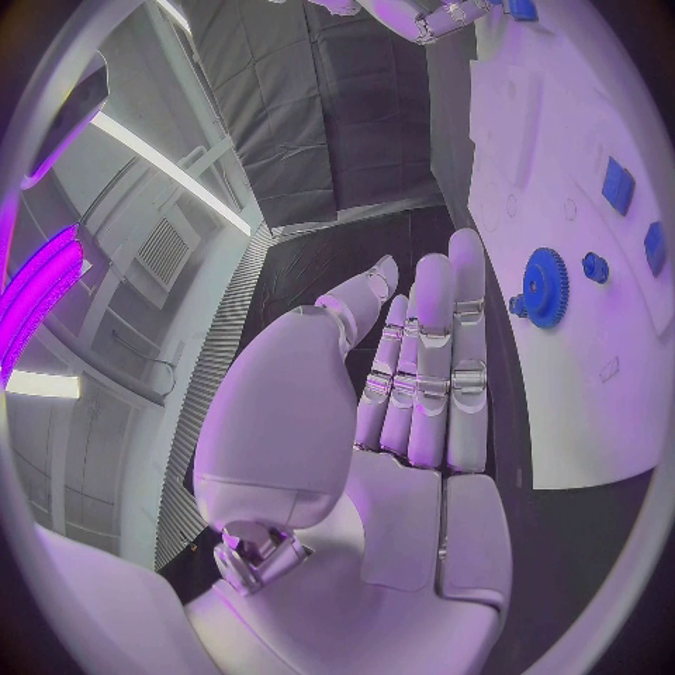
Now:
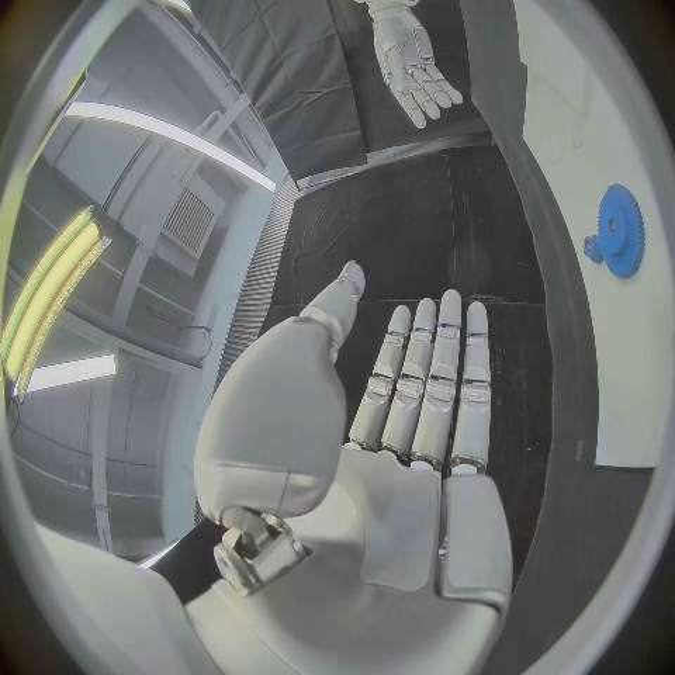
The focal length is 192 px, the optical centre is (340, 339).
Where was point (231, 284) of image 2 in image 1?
[199, 323]
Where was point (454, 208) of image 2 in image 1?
[414, 264]
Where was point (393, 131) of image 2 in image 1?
[361, 191]
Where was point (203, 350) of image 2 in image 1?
[166, 387]
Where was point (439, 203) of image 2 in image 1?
[400, 259]
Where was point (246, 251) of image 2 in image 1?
[217, 291]
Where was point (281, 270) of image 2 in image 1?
[251, 314]
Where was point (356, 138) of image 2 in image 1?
[328, 196]
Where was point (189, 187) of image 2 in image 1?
[167, 217]
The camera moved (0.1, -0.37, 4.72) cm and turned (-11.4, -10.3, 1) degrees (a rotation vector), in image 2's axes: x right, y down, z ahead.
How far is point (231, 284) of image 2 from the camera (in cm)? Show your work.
In image 1: (199, 323)
Lens distortion: too large to triangulate
Estimated depth ≈ 168.1 cm
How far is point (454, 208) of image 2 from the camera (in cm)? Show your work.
In image 1: (414, 264)
Lens distortion: too large to triangulate
Estimated depth ≈ 72.6 cm
